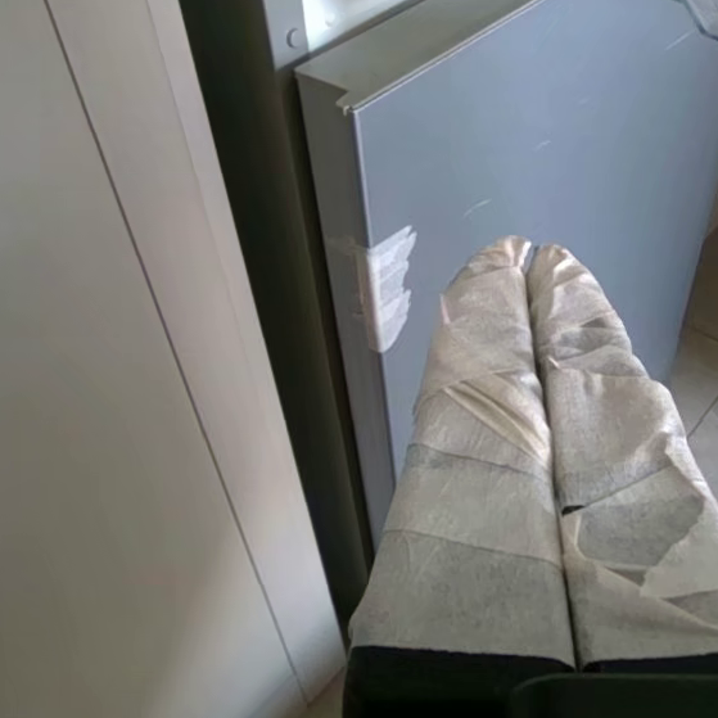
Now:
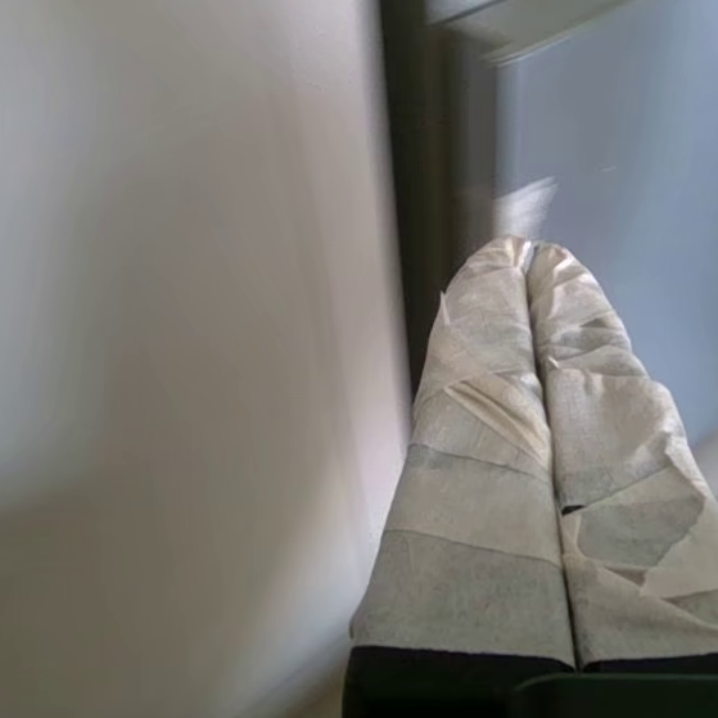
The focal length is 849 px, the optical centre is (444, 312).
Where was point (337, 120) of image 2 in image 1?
[174, 185]
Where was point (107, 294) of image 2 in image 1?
out of view
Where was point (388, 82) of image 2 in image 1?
[229, 138]
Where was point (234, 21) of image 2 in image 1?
[32, 94]
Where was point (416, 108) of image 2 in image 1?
[265, 160]
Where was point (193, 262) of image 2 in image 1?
[24, 360]
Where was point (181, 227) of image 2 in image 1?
[4, 325]
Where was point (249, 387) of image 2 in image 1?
[114, 479]
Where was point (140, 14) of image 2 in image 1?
out of view
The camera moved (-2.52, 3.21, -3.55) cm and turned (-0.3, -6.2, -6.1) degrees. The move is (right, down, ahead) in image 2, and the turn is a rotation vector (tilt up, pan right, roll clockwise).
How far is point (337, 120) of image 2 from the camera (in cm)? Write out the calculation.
Match in image 1: (174, 185)
Lens distortion: small
Corrected for the turn = (174, 185) rotated by (0.3, 6.2, 6.1) degrees = (286, 161)
Parallax in x = 286 - 337 = -51 px
Pixels from centre = 286 - 444 = -158 px
Depth = (focal length * move right - pixels from centre * move ahead) / parallax = (849 * (-2.52) - (-158) * (-3.55)) / (-51) = (-2139.48 - 560.9) / (-51) = -2700.38 / (-51) = 52.9 cm
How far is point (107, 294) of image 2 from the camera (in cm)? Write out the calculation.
Match in image 1: out of view, so can't triangulate
Depth ~ 48.7 cm
